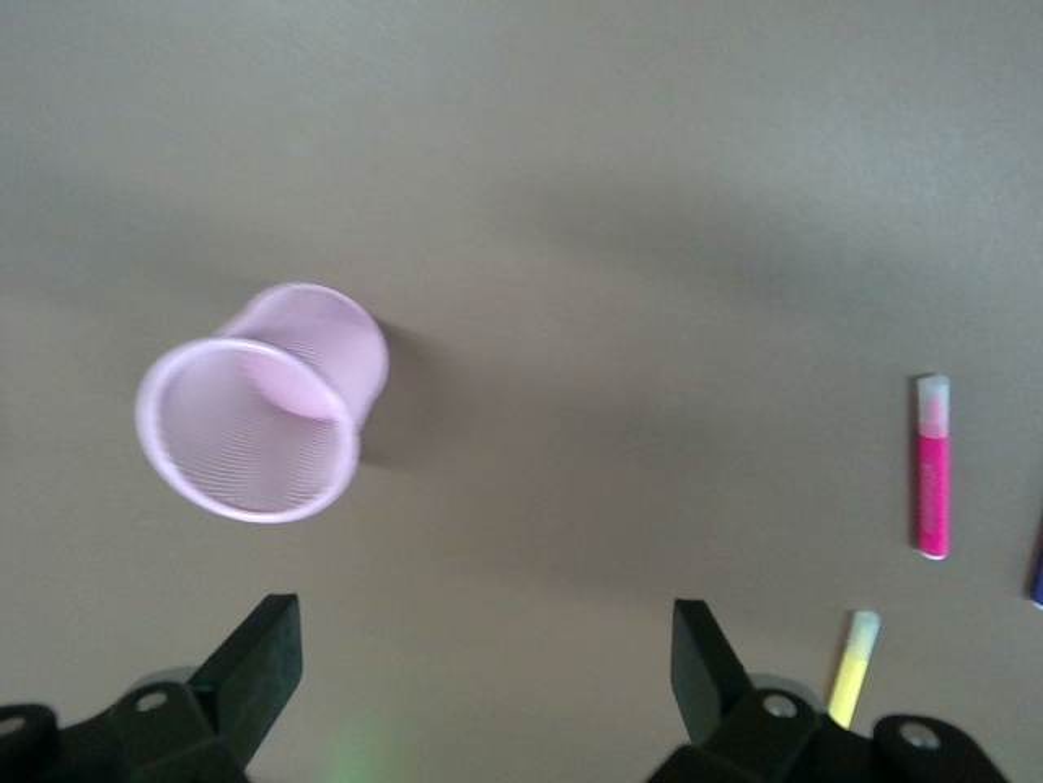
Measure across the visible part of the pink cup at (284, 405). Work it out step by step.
Actual size ≈ 12.4 cm
Edges: (169, 480), (383, 341)
Size in pixels = √((383 - 169)² + (480 - 341)²) = 255 px
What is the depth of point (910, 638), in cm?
45.7
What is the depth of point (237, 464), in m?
0.310
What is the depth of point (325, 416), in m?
0.364
